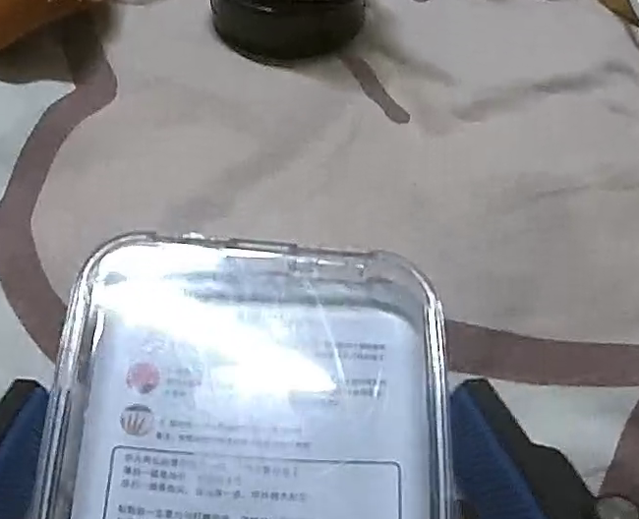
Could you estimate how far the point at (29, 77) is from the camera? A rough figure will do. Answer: Roughly 157 mm from the viewpoint.
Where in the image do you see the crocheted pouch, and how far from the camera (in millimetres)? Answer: I can't find the crocheted pouch in this picture.
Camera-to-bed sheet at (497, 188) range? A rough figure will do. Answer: Roughly 147 mm.
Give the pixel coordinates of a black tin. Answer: (288, 19)
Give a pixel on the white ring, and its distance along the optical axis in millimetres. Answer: I don't see the white ring anywhere in the frame.
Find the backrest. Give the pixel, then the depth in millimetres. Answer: I can't find the backrest in this picture.
